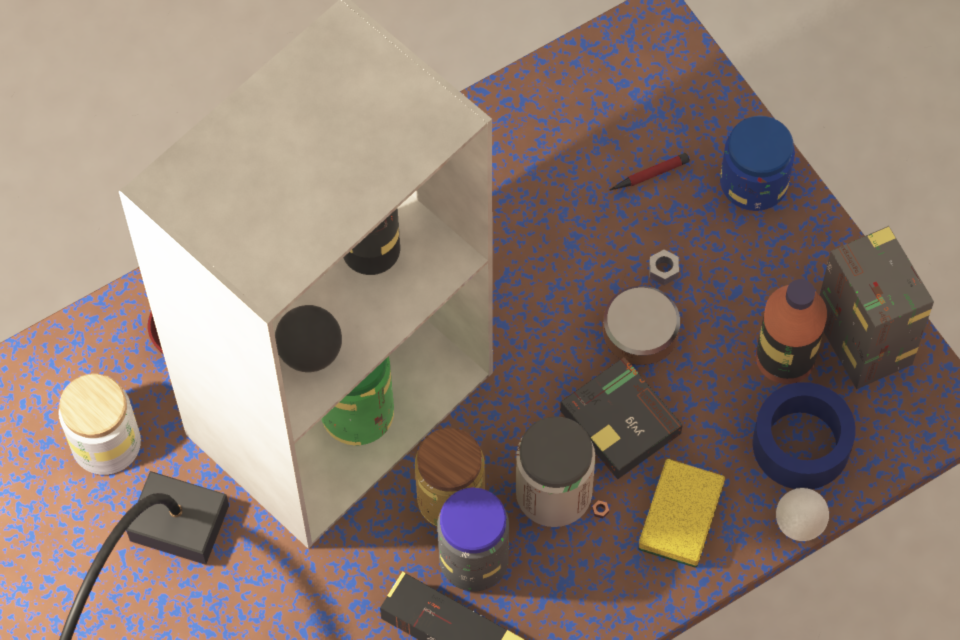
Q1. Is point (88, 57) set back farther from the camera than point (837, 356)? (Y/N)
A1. Y.

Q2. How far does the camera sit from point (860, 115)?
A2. That's 13.5 ft.

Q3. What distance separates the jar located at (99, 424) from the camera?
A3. 9.3 ft from the camera.

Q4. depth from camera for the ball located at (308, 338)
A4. The depth is 8.6 ft.

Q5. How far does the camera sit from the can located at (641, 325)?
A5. 9.8 ft.

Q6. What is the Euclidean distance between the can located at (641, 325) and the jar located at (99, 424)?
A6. 2.0 ft or so.

